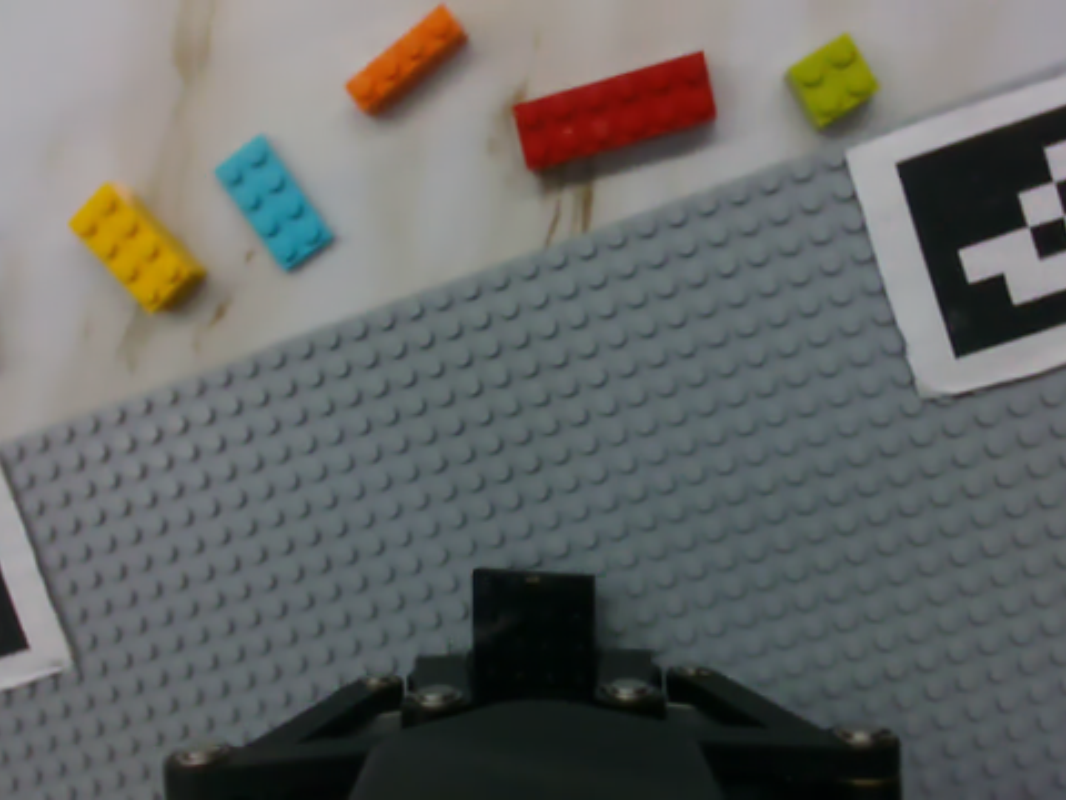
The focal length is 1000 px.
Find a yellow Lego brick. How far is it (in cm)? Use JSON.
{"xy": [147, 258], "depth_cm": 26.1}
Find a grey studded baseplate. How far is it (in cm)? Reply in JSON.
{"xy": [629, 412], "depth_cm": 25.9}
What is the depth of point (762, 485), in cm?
25.5
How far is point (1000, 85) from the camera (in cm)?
24.2
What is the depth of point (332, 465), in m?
0.27
